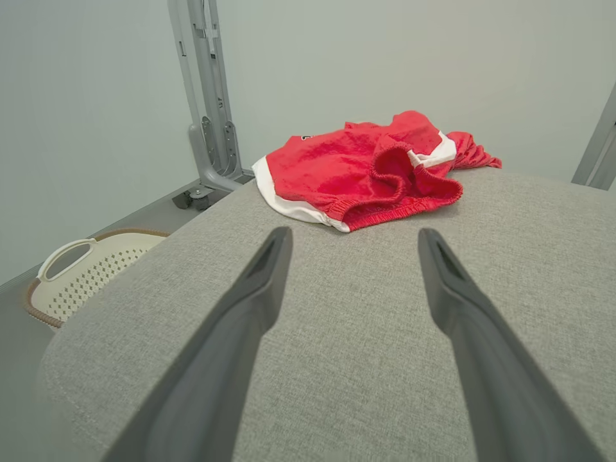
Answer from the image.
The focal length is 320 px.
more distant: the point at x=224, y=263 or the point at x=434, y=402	the point at x=224, y=263
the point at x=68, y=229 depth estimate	75 cm
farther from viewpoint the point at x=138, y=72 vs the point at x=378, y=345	the point at x=138, y=72
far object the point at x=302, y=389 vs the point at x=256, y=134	the point at x=256, y=134
